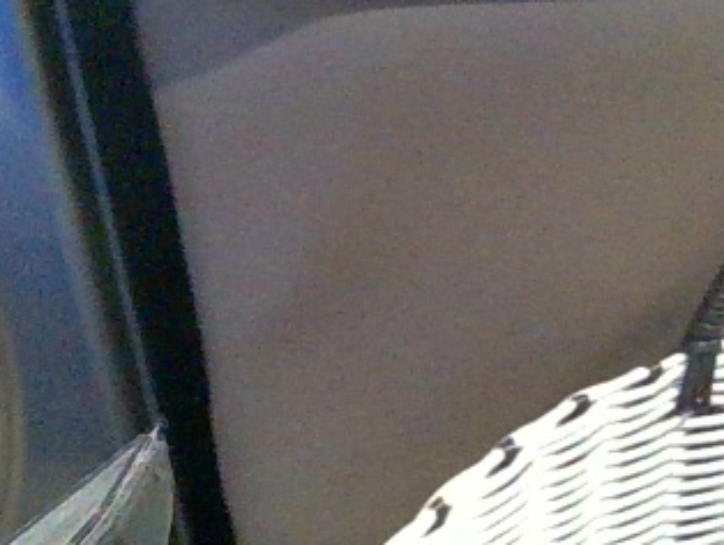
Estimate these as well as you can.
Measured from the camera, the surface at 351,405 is 42 centimetres away.
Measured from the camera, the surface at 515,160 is 35 centimetres away.
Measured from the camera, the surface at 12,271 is 37 centimetres away.
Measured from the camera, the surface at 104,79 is 36 centimetres away.
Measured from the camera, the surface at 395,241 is 38 centimetres away.
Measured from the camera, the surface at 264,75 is 35 centimetres away.
